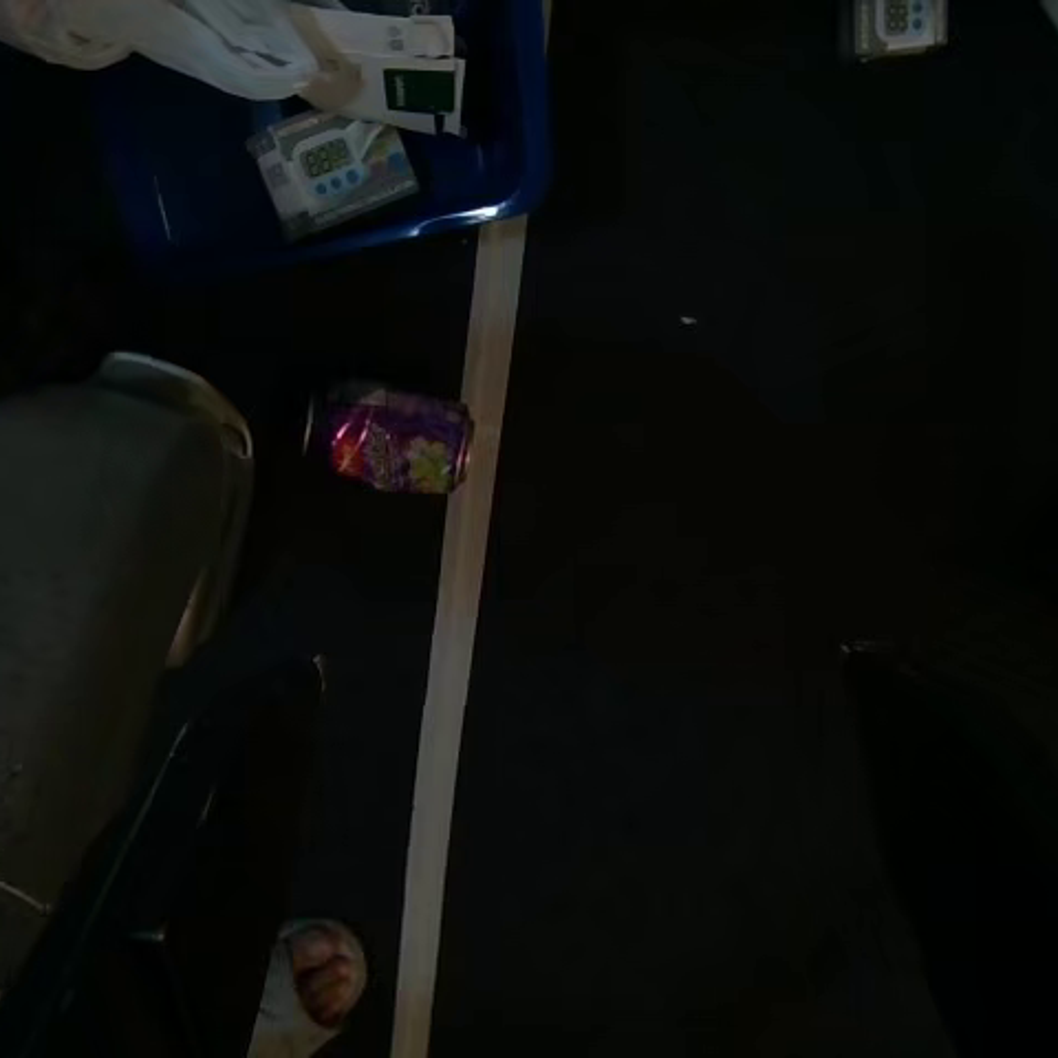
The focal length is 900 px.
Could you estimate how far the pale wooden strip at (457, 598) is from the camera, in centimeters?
I'd say 56.7 cm.
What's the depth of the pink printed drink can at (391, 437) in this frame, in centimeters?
I'd say 49.3 cm.
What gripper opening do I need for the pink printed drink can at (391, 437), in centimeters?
5.8 cm wide.
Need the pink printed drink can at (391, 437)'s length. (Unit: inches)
My estimate is 3.5 in.
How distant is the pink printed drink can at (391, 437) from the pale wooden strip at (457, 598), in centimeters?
My estimate is 12.5 cm.
